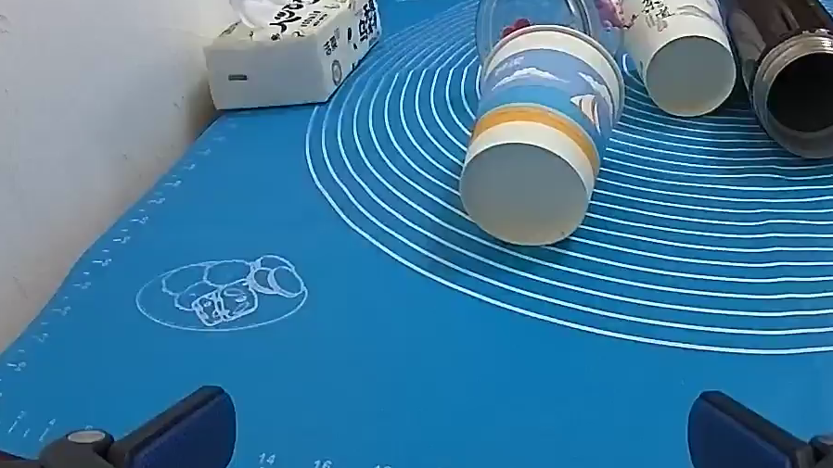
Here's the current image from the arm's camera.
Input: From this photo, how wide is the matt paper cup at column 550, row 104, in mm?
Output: 52 mm
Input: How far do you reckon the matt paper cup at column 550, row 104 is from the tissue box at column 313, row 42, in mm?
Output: 214 mm
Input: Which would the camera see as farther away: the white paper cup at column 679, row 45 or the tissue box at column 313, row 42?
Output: The tissue box
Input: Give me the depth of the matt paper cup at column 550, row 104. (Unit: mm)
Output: 268 mm
